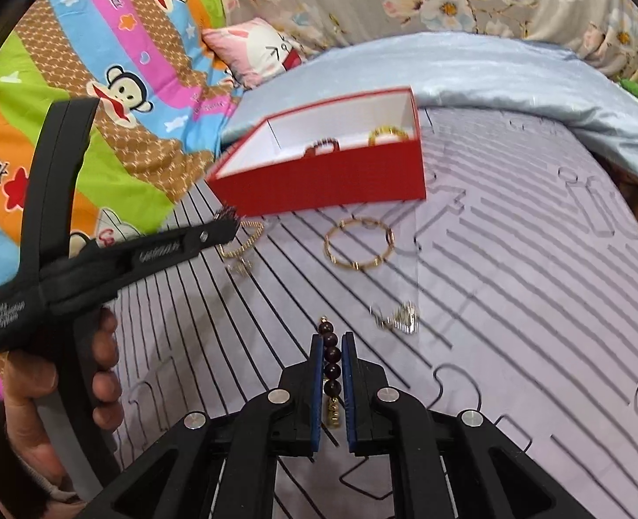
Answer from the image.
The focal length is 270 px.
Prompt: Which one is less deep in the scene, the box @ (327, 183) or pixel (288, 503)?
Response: pixel (288, 503)

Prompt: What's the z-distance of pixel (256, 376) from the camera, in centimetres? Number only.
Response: 18.1

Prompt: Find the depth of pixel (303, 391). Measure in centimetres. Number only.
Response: 8.0

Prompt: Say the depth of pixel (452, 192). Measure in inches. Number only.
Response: 9.2

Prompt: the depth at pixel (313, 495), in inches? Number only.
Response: 4.5

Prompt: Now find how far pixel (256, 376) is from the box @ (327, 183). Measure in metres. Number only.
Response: 0.178

